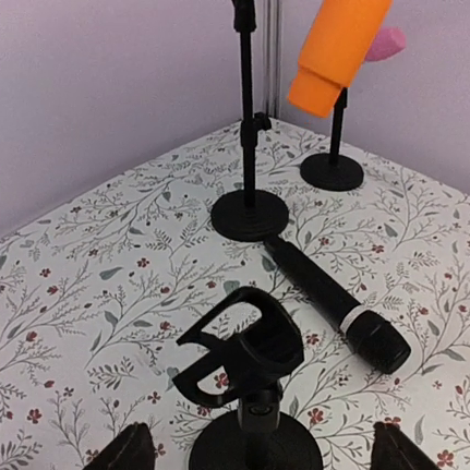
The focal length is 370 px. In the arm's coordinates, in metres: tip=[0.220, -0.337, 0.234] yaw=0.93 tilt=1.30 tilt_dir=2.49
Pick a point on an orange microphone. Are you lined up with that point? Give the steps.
Orange microphone: at (346, 26)
Going straight down, the gripper lands: below the picture
Offset right in the picture ≈ 0.039 m
Offset up in the picture ≈ 0.151 m
Picture right, in the arm's axes = (cos(yaw), sin(yaw)) = (cos(0.93), sin(0.93)) = (0.598, 0.802)
Picture up, in the arm's axes = (-sin(yaw), cos(yaw)) = (-0.802, 0.598)
Move = offset right · picture right + offset up · picture up = 0.039 · (0.598, 0.802) + 0.151 · (-0.802, 0.598) = (-0.098, 0.122) m
Target = tip + move = (0.220, -0.337) + (-0.098, 0.122) = (0.122, -0.215) m
Distance to move = √((-0.098)² + 0.122²) = 0.156 m
Lined up (within 0.02 m)? 0.156 ≥ 0.02, so no
